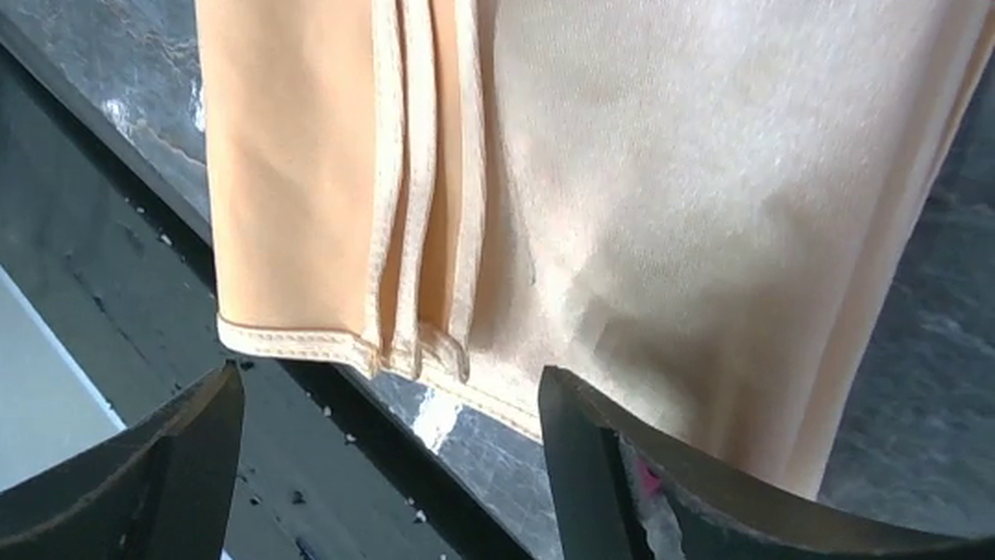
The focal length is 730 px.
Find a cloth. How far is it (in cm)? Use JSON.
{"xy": [601, 108], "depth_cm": 13.8}
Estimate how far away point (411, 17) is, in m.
0.154
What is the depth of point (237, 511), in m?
0.286
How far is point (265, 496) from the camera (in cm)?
27.0
